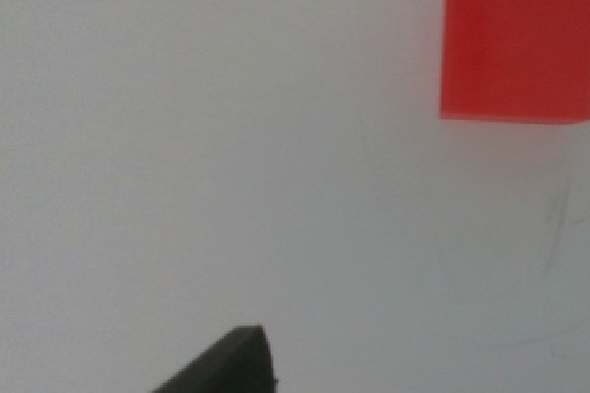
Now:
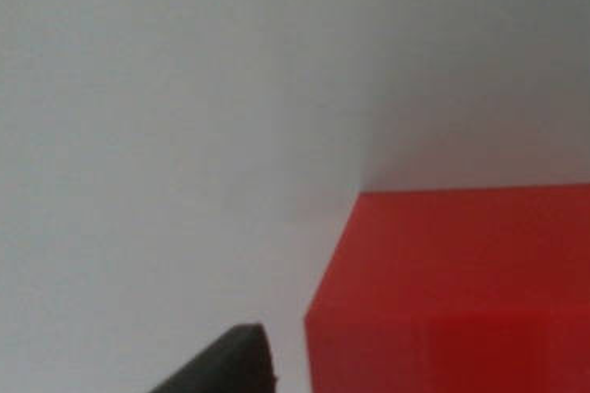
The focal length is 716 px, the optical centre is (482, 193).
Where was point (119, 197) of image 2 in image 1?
out of view
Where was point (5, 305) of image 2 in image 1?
[240, 50]
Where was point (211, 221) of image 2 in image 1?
[361, 13]
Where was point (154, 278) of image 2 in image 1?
[325, 42]
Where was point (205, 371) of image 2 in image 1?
on the gripper
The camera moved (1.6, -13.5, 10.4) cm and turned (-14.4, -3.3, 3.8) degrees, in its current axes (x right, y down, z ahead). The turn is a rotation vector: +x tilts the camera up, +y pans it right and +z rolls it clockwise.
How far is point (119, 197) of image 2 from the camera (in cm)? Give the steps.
Match in image 1: out of view, so can't triangulate
Estimated depth ≈ 13.9 cm
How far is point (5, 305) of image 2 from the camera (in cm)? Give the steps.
Match in image 1: (240, 50)
Lens distortion: small
With the camera's turn undone = (240, 50) rotated by (14.4, 3.3, -3.8) degrees = (251, -130)
Parallax in y = -130 − 305 = -435 px
Pixels from centre = -130 − 193 = -323 px
Depth = (focal length × move down − pixels from centre × move ahead) / parallax = (716 × (-13.5) − (-323) × 10.4) / (-435) = (-9666 − (-3359.2)) / (-435) = -6306.8 / (-435) = 14.5 cm
